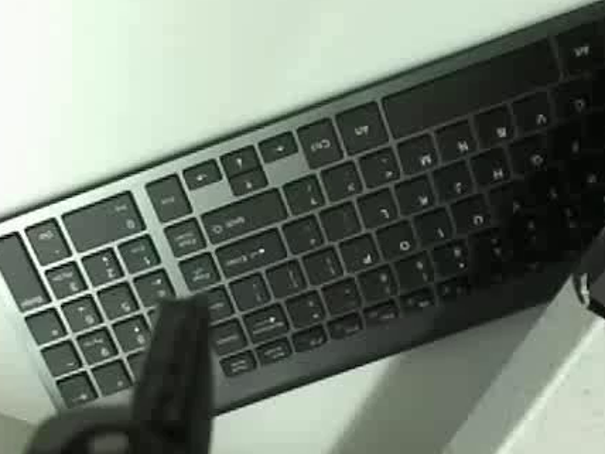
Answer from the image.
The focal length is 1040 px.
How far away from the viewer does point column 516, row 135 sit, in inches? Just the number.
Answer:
19.2
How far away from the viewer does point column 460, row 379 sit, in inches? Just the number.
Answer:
21.7
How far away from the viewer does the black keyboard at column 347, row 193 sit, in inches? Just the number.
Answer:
19.4
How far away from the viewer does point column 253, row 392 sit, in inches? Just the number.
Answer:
20.8
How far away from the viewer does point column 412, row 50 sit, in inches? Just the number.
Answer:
18.7
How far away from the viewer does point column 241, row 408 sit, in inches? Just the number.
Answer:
20.9
